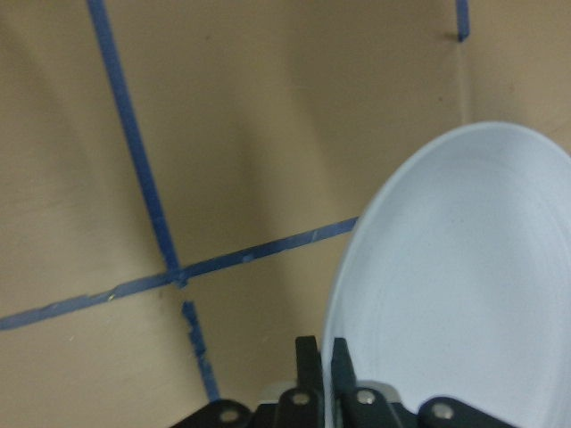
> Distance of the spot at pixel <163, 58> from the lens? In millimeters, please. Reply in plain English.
Close to 268 mm.
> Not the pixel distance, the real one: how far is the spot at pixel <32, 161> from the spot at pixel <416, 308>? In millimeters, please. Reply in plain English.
About 249 mm, straight-line.
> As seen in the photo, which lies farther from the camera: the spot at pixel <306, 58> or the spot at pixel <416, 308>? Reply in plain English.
The farther one is the spot at pixel <306, 58>.
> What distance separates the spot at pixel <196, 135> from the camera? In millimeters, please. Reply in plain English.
I'd estimate 284 mm.
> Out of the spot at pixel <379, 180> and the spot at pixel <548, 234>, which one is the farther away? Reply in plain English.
The spot at pixel <379, 180>.
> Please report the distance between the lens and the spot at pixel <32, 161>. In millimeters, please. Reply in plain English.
267 mm.
